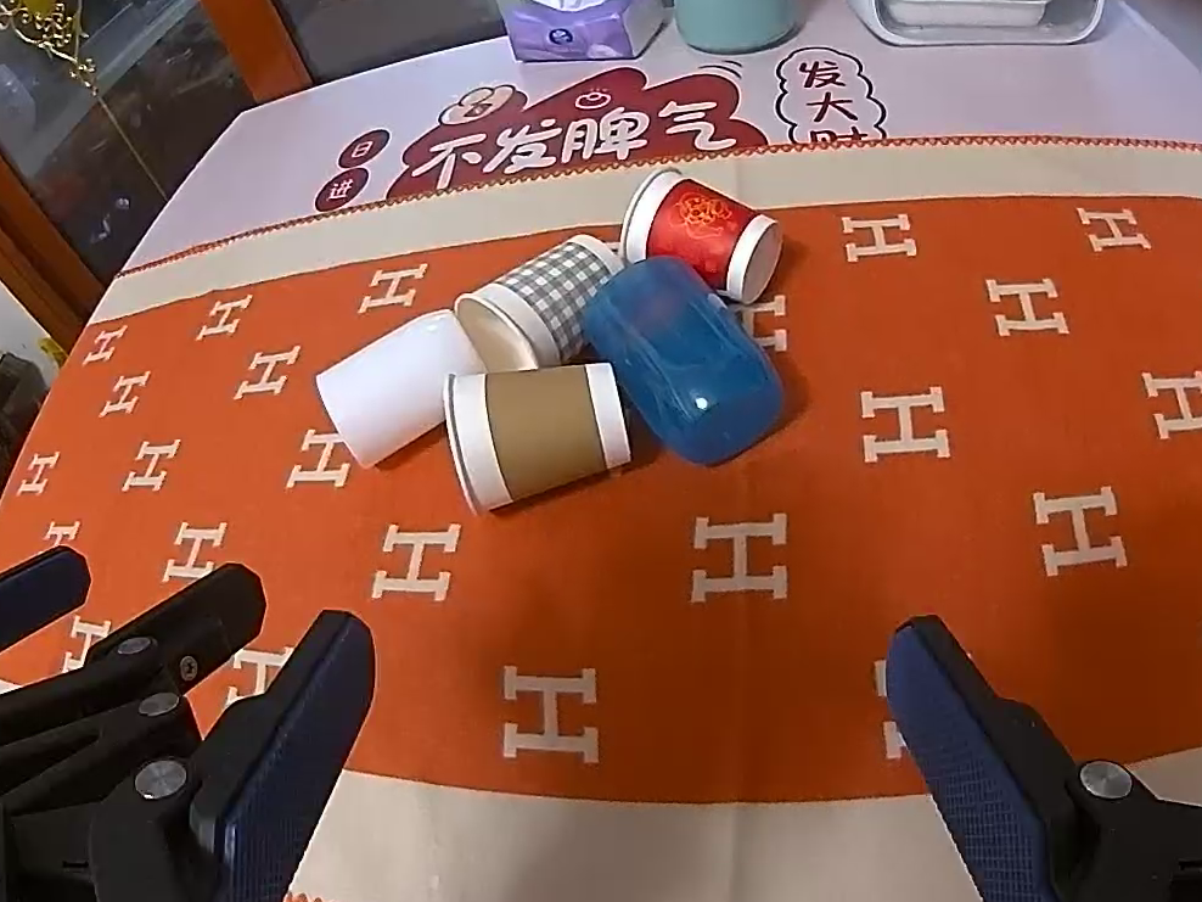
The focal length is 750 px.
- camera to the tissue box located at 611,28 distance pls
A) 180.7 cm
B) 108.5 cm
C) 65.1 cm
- C
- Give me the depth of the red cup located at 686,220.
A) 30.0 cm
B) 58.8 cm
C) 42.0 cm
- C
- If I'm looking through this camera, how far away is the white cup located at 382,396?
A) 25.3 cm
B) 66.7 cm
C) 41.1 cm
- C
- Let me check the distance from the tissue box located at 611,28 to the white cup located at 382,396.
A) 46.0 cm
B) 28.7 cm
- A
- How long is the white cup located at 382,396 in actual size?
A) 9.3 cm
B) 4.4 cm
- A
